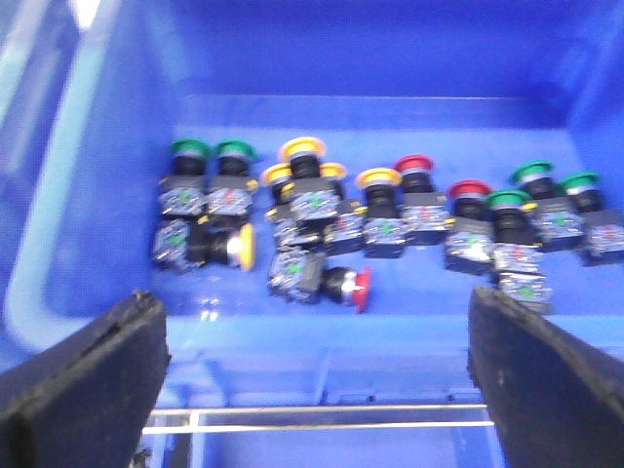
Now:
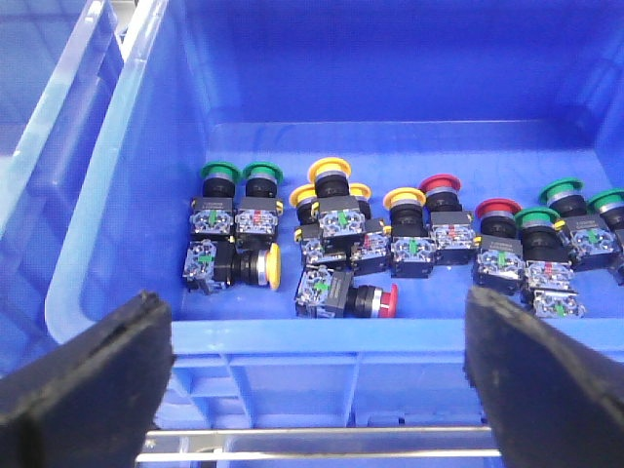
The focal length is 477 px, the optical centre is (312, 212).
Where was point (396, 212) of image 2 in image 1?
[370, 192]
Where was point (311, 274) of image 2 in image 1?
[286, 255]
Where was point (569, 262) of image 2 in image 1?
[538, 245]
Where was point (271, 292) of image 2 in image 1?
[245, 271]
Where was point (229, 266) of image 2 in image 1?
[203, 247]
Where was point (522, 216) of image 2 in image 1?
[493, 198]
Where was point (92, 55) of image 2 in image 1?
[48, 28]
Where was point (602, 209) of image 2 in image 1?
[571, 191]
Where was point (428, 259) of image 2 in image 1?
[400, 241]
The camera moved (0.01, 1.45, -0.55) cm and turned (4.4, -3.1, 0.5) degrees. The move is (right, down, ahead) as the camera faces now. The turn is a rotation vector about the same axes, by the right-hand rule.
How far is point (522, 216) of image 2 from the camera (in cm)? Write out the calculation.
Same point in image 1: (493, 198)
Lens distortion: small
Corrected for the turn = (493, 198) rotated by (-4.4, 3.1, -0.5) degrees = (523, 233)
Shift in y = 233 - 216 = 17 px
Pixels from centre = 233 - 212 = 21 px
Depth = (focal length × move down - pixels from centre × move ahead) / shift = (477 × 1.45 - 21 × (-0.55)) / 17 = (691.65 - (-11.55)) / 17 = 703.2 / 17 = 41.4 cm
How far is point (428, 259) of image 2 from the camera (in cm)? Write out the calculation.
Same point in image 1: (400, 241)
Lens distortion: small
Corrected for the turn = (400, 241) rotated by (-4.4, 3.1, -0.5) degrees = (428, 278)
Shift in y = 278 - 259 = 19 px
Pixels from centre = 278 - 212 = 66 px
Depth = (focal length × move down - pixels from centre × move ahead) / shift = (477 × 1.45 - 66 × (-0.55)) / 19 = (691.65 - (-36.3)) / 19 = 727.95 / 19 = 38.3 cm
